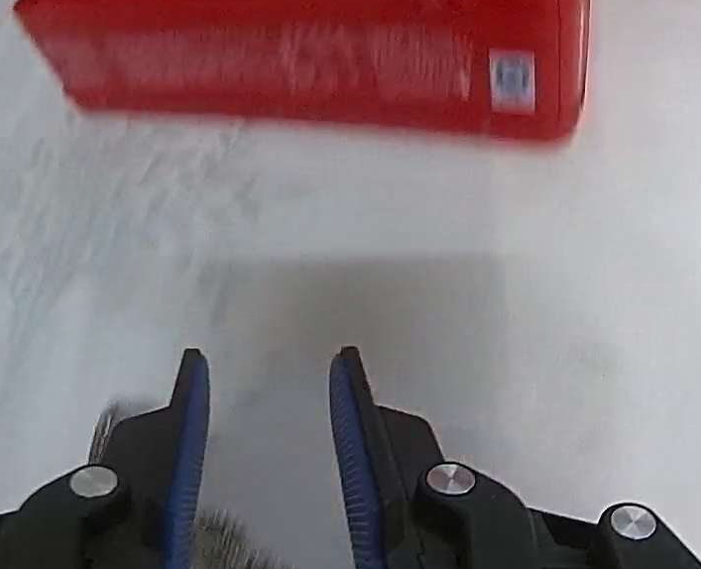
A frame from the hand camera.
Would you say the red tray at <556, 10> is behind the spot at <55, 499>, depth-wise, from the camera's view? yes
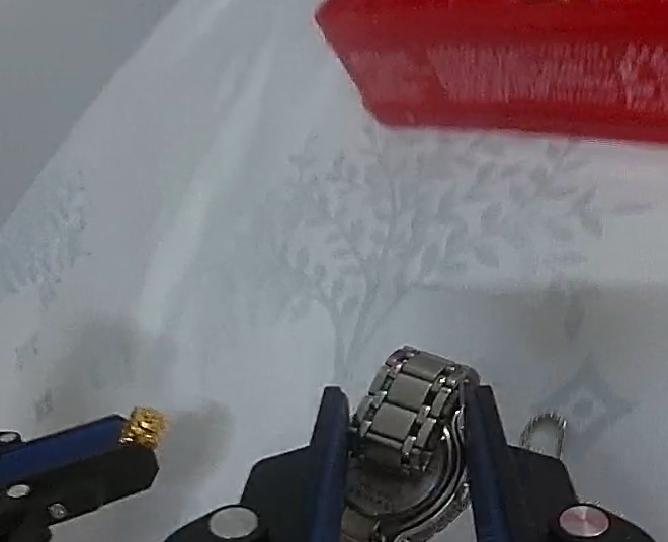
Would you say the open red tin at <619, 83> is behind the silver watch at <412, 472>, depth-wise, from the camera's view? yes
